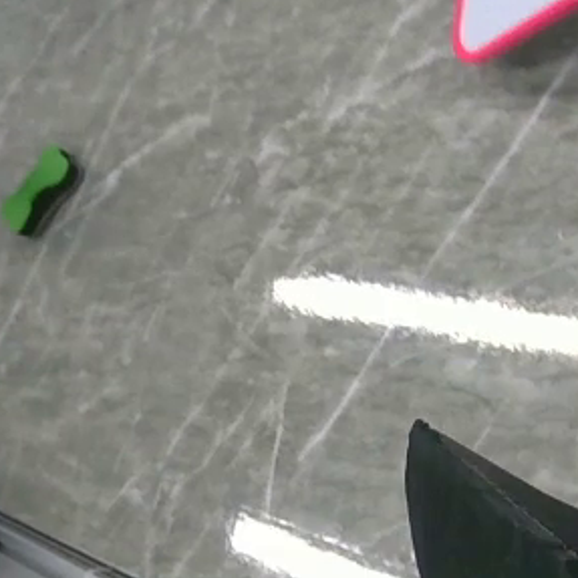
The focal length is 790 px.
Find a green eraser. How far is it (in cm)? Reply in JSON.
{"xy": [29, 208], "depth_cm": 61.3}
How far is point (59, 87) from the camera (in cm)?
64.9
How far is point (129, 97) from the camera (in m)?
0.596
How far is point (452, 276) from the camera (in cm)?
42.5
